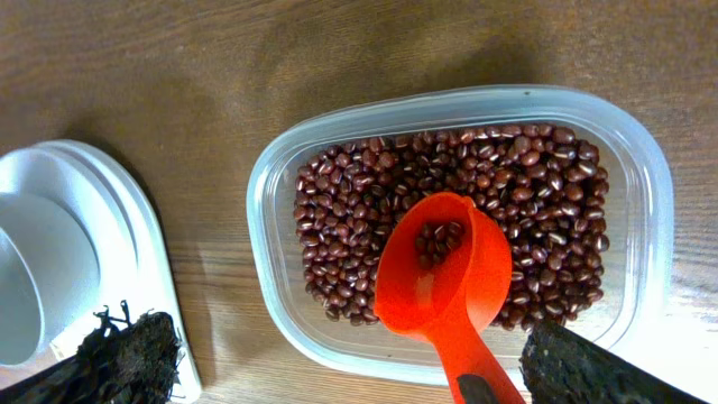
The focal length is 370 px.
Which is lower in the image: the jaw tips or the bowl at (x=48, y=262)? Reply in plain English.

In the image, the jaw tips appear lower than the bowl at (x=48, y=262).

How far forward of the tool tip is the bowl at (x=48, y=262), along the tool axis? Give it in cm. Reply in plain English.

Looking down the gripper's axis, the fingertips are behind the bowl at (x=48, y=262) by 11.0 cm.

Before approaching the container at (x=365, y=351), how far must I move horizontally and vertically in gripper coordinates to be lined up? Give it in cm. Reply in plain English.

In gripper coordinates, pointing the fingers straight at the container at (x=365, y=351) calls for a shift of 0.4 cm right and 6.3 cm down.

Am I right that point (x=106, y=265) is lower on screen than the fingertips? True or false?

False.

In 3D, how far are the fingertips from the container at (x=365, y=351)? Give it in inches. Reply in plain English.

The distance separating the container at (x=365, y=351) from the fingertips is 3.3 in.

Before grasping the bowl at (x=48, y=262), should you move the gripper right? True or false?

False.

